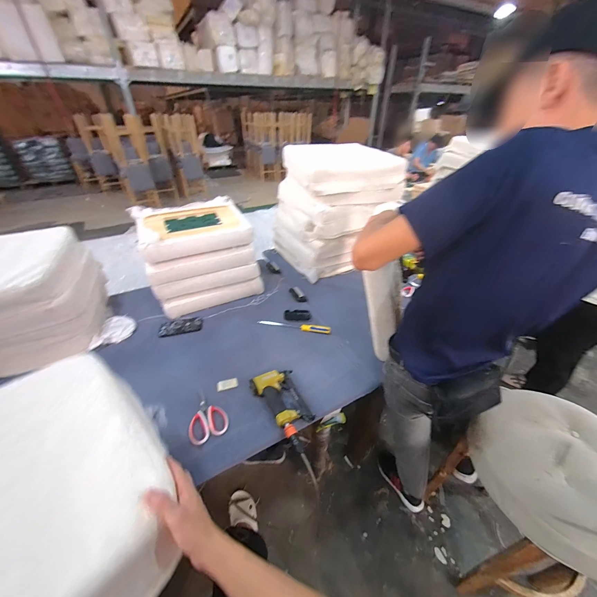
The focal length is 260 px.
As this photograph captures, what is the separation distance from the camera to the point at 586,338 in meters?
1.184

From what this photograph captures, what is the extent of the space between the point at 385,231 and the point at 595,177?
0.309m

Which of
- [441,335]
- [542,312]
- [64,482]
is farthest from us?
[441,335]

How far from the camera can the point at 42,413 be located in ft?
1.599

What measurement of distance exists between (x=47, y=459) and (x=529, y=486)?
1.086m

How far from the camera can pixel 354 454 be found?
139.0cm

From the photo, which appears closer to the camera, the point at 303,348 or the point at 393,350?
the point at 393,350

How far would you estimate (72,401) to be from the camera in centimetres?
50.7

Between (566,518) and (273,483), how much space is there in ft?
3.620

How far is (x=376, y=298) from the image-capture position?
2.571ft

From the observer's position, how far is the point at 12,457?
1.460ft

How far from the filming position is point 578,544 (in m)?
0.619

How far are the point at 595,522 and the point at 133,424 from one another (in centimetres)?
106.5

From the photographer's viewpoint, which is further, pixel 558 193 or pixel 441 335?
pixel 441 335

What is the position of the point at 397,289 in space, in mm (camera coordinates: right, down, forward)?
(308, -27, 800)

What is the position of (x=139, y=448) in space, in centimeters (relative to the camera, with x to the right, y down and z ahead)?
(-27.7, 26.3, 45.3)

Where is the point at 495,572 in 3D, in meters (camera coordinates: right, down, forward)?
(0.617, 0.858, 0.810)

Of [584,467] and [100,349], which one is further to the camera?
[100,349]

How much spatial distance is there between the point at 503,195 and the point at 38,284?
1203mm

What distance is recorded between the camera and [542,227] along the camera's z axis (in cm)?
41.2

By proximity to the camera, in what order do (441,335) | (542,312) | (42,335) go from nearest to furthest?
(542,312) < (441,335) < (42,335)

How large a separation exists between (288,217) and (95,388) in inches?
46.76

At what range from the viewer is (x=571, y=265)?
453 mm
